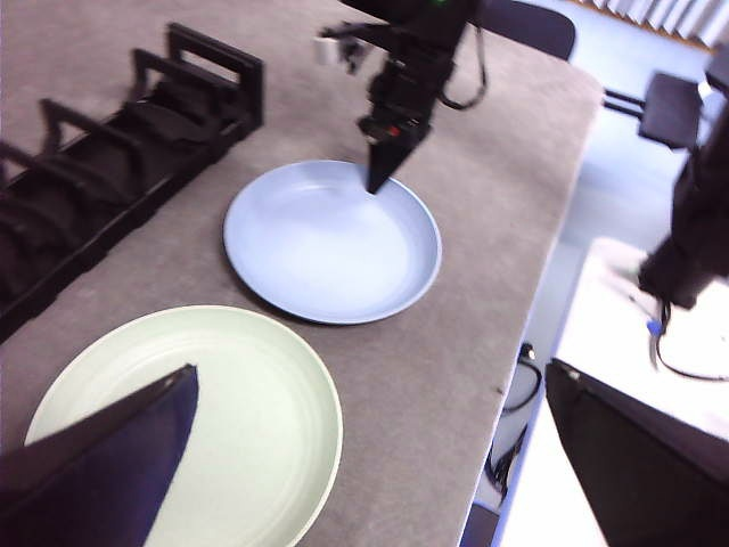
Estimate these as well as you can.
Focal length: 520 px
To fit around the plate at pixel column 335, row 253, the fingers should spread 203mm.
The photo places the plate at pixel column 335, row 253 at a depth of 491mm.
